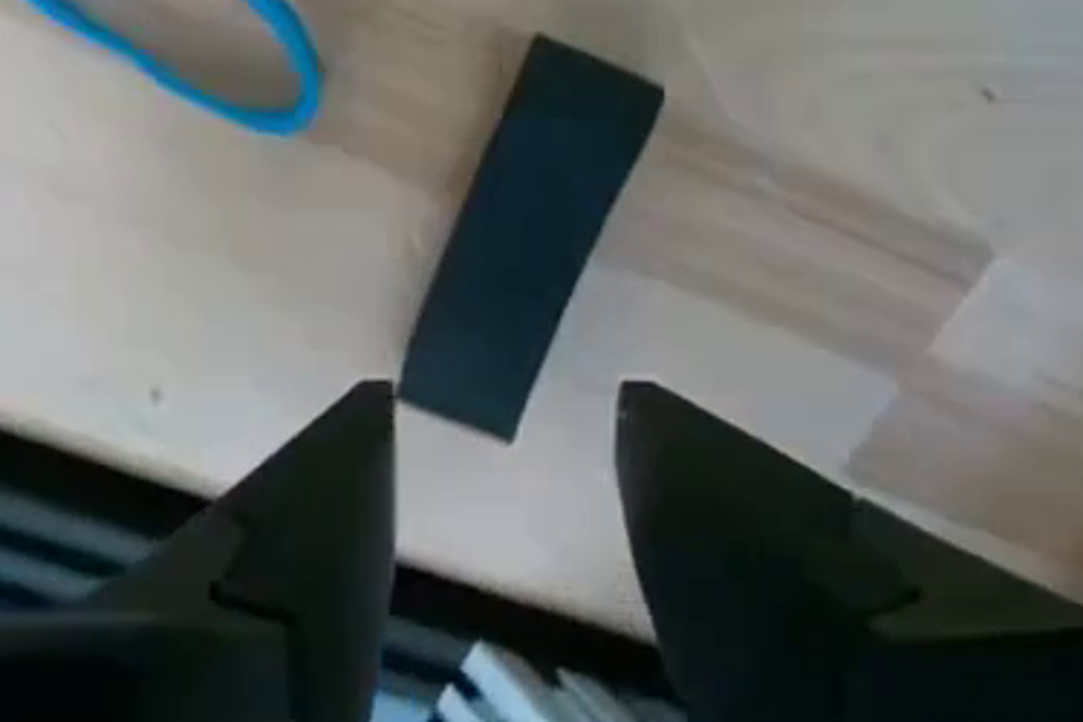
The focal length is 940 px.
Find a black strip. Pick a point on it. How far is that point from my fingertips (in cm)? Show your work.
Where the fingertips would meet: at (519, 426), depth: about 10.9 cm
Black strip: at (527, 232), depth: about 13.3 cm
Forward = object depth - fingertip depth = 13.3 - 10.9 = 2.4 cm
Right of the fingertips: about 0.3 cm
Down from the fingertips: about -2.3 cm
Straight-line distance = sqrt(forward^2 + right^2 + down^2) = sqrt(2.4^2 + 0.3^2 + (-2.3)^2) = 3.3 cm
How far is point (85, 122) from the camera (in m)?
0.131
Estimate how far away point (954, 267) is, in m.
0.138
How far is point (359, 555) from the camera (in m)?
0.079
